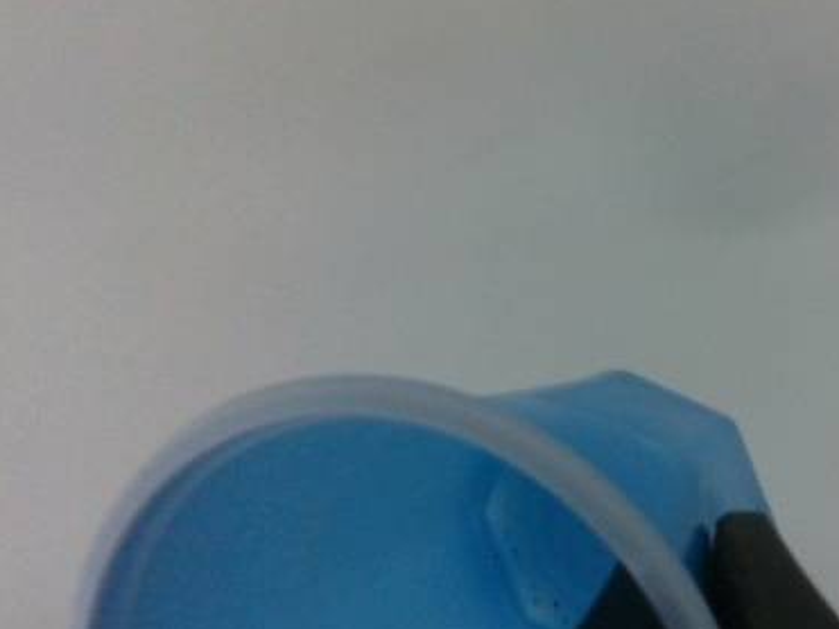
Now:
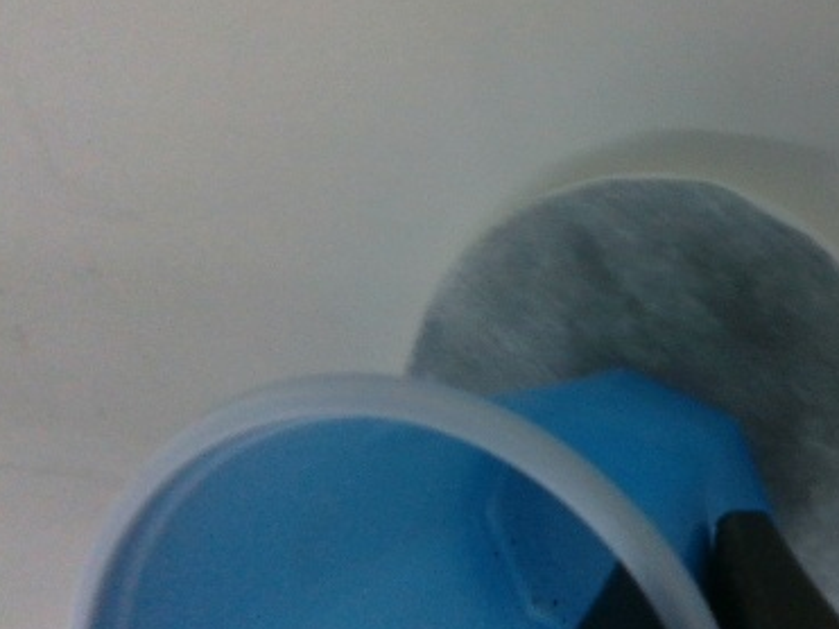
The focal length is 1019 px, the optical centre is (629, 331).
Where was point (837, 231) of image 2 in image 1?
hidden
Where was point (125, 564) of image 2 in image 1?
moved
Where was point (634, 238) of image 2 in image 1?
out of view
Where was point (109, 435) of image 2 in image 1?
out of view
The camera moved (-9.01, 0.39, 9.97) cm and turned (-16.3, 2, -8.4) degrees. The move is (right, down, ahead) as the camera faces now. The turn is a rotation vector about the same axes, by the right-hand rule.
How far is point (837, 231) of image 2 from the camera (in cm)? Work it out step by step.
Match in image 1: hidden, so can't triangulate
Depth ≈ 16.3 cm
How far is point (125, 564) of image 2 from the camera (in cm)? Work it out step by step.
Match in image 1: it moved, so can't triangulate
Depth ≈ 17.9 cm
